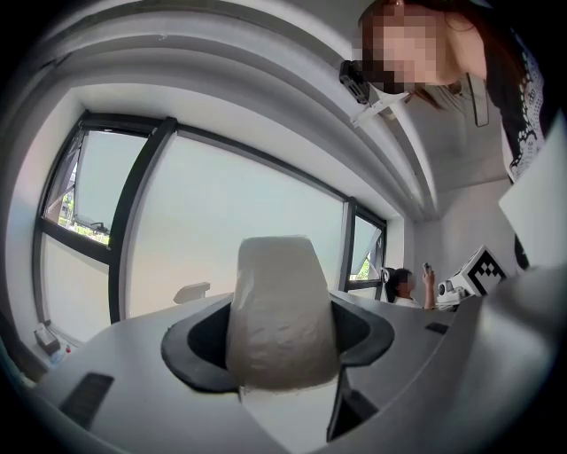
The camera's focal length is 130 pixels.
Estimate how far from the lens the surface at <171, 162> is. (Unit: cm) 65.1 cm from the camera.
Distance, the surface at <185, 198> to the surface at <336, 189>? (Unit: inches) Approximately 47.6 in.
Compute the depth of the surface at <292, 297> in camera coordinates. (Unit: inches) That's 3.2 in.
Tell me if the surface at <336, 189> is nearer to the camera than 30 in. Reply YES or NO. NO.
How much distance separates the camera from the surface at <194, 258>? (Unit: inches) Approximately 26.8 in.
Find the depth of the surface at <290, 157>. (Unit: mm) The camera is 880 mm from the surface at <290, 157>.
